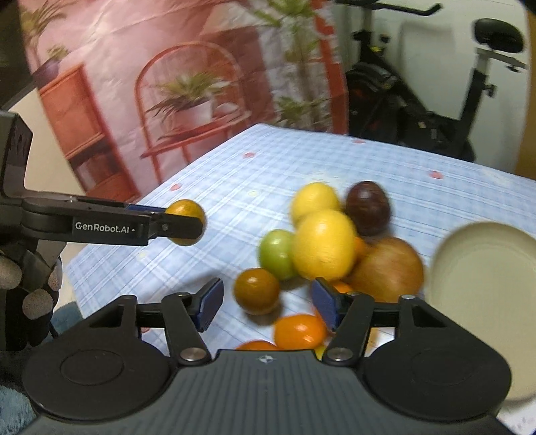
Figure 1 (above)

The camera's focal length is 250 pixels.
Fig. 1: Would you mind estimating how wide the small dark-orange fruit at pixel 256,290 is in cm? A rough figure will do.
4 cm.
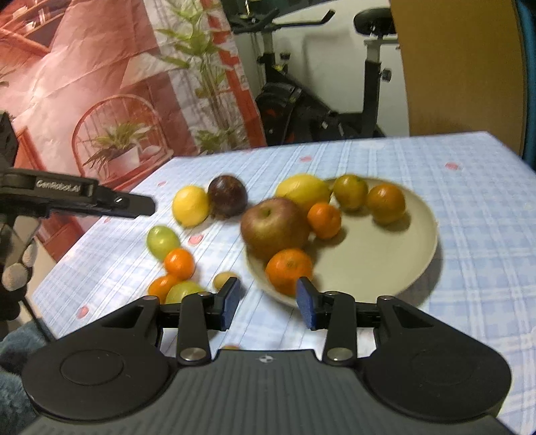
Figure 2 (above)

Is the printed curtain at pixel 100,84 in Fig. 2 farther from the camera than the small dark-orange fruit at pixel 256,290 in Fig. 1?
Yes.
